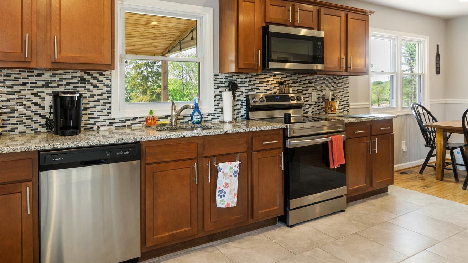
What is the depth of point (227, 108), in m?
2.915
